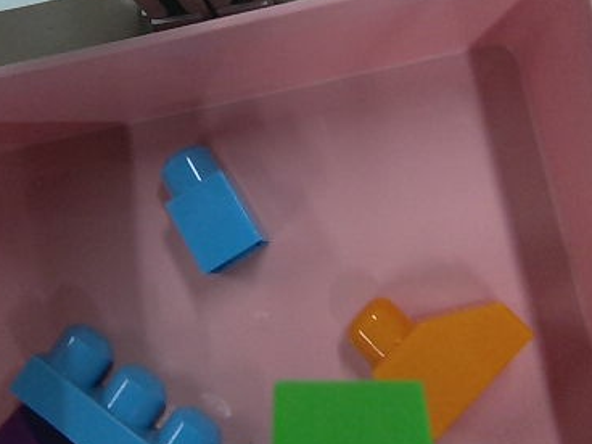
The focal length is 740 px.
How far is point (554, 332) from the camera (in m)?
0.348
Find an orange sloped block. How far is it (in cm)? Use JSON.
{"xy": [454, 351], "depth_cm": 32.0}
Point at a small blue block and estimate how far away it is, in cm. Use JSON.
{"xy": [214, 222], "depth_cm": 34.5}
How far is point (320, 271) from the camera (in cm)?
36.6
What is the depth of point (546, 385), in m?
0.344
